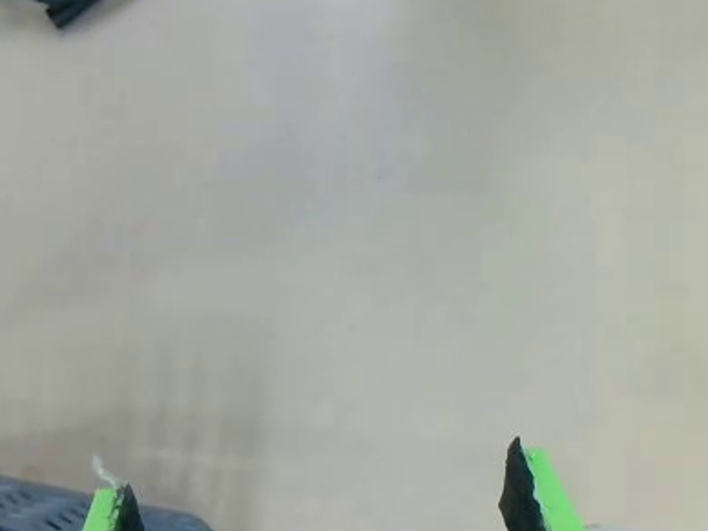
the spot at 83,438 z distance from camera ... 29.6 cm
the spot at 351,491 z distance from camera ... 29.1 cm
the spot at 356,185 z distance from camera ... 30.5 cm
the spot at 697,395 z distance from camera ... 29.1 cm
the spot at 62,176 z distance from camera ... 30.9 cm
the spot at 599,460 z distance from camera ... 29.0 cm
